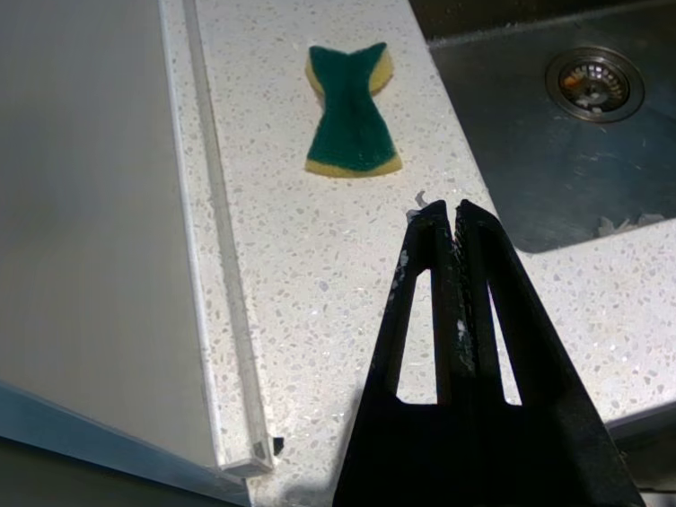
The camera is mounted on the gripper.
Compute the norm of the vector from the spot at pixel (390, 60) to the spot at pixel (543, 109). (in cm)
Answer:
Just about 29.2cm.
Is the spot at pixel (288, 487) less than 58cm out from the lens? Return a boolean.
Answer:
true
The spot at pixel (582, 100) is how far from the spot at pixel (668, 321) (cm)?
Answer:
39.3cm or so.
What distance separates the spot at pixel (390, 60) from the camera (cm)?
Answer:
Somewhere near 38.4cm.
